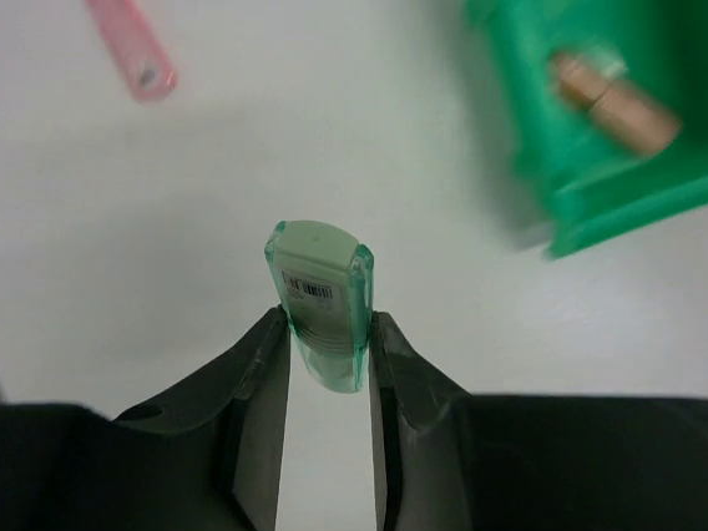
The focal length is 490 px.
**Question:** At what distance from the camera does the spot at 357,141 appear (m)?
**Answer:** 0.300 m.

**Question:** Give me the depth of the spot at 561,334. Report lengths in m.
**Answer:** 0.331 m.

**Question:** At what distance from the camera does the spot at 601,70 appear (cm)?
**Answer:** 27.4 cm.

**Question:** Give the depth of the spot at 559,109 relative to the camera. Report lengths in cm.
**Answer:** 28.6 cm.

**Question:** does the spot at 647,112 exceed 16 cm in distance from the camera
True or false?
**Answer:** True.

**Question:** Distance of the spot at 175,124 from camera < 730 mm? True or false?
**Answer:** True.

